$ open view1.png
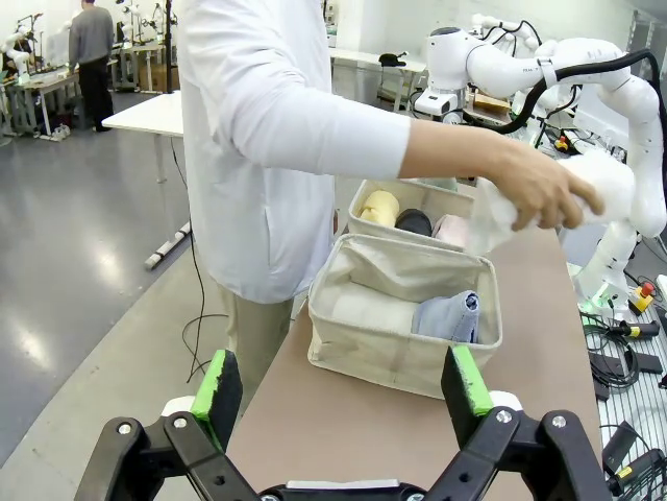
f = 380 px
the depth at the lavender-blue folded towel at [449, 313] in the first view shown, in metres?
0.49m
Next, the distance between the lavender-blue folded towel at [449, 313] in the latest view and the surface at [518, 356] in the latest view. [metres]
0.26m
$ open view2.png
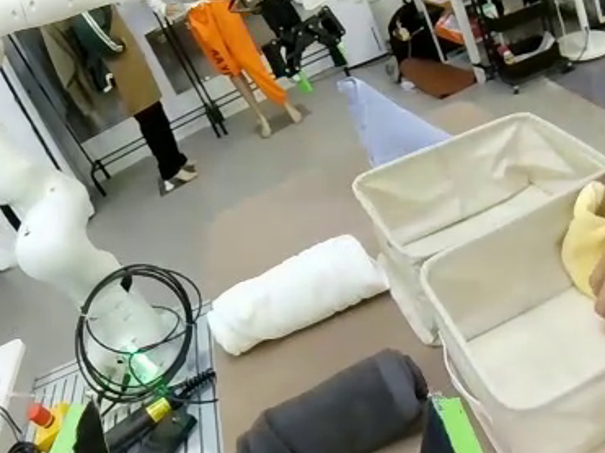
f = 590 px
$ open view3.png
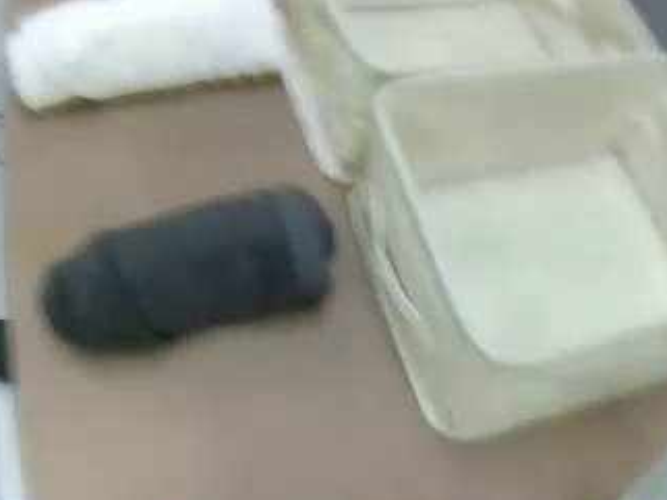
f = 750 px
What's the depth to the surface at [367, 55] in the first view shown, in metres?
3.28m
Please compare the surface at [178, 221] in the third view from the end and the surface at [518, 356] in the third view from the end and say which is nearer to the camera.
The surface at [518, 356] in the third view from the end
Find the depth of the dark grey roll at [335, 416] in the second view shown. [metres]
0.57m
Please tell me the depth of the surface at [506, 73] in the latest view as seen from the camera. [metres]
0.54m
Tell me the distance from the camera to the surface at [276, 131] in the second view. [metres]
3.85m
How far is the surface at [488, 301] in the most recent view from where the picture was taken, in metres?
0.59m
